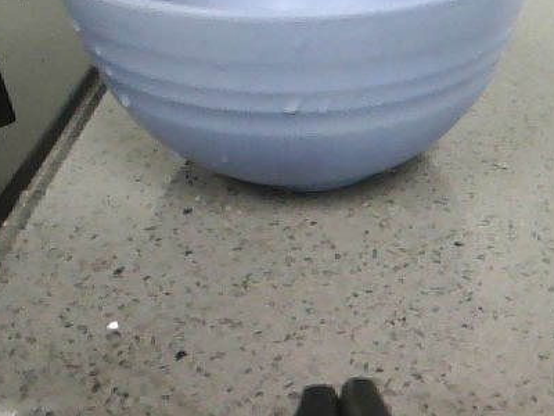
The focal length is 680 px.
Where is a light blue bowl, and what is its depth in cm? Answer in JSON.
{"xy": [299, 83], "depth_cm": 16.1}
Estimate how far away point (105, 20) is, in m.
0.17
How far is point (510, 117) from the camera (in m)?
0.28
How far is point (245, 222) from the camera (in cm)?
22.0
